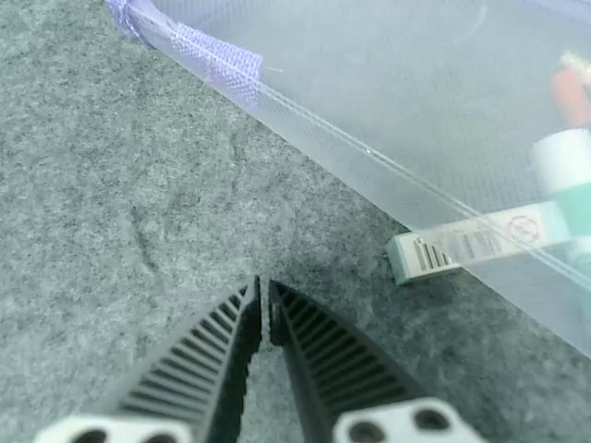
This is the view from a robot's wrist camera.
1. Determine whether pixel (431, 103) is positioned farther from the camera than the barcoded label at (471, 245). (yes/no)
Yes
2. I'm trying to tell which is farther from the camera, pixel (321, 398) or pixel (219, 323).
I think pixel (219, 323).
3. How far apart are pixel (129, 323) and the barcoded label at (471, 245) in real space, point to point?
Roughly 12.4 cm.
